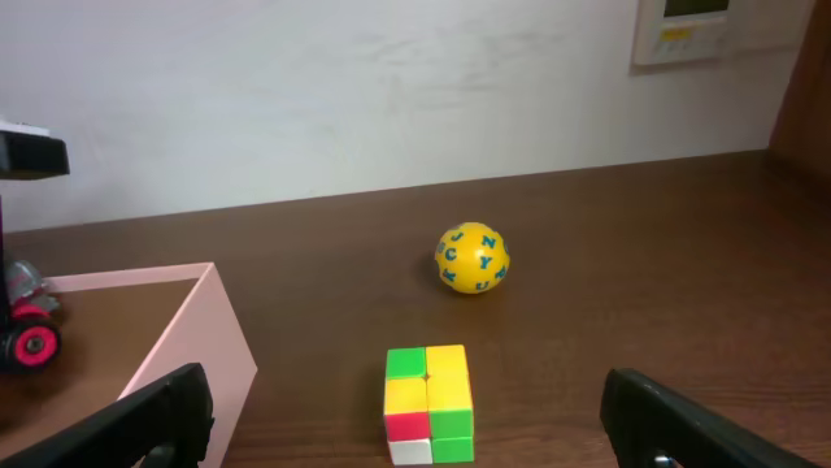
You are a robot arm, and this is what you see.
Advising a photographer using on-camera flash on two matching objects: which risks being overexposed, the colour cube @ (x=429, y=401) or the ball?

the colour cube

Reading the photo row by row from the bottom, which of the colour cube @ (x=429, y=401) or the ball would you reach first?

the colour cube

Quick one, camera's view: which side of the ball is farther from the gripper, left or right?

right

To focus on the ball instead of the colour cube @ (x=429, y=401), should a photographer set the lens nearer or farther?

farther

